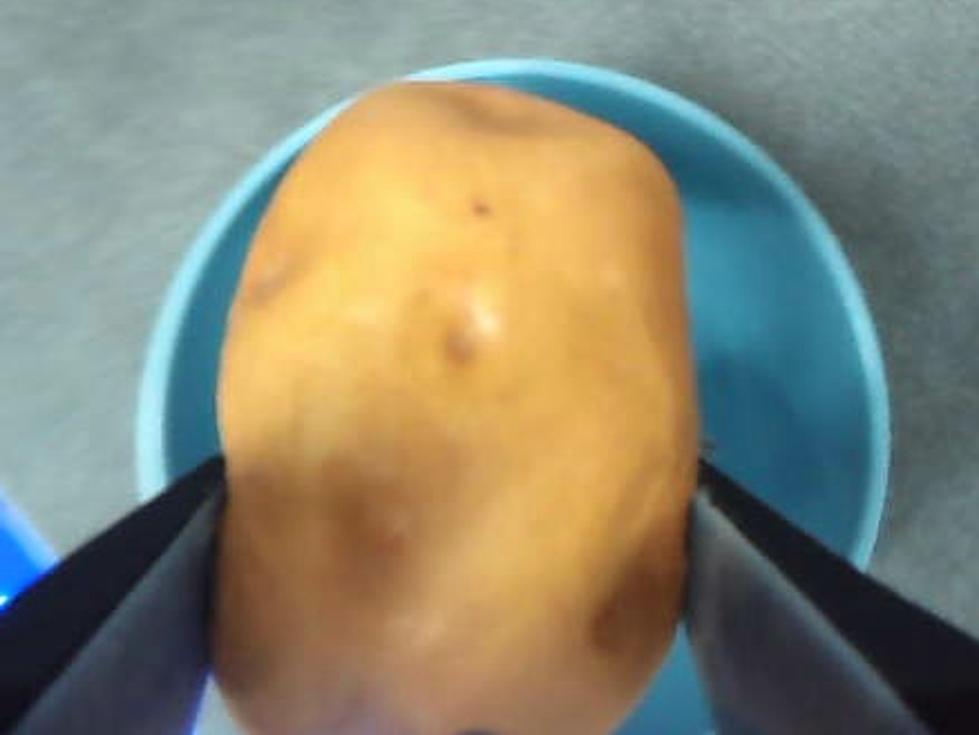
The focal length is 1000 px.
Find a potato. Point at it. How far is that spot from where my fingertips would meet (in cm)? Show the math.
Where the fingertips would meet: pixel (463, 479), depth ≈ 13.4 cm
Potato: pixel (459, 436), depth ≈ 9.7 cm
Ahead = object depth - fingertip depth = 9.7 - 13.4 = -3.7 cm
Right of the fingertips ≈ 0.0 cm
Down from the fingertips ≈ -1.1 cm
Straight-line distance = √(ahead² + right² + down²) = √((-3.7)² + 0.0² + (-1.1)²) = 3.9 cm
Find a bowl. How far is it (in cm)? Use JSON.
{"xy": [808, 356], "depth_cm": 17.5}
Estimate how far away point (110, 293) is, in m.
0.231
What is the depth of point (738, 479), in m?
0.201
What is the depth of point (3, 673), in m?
0.077
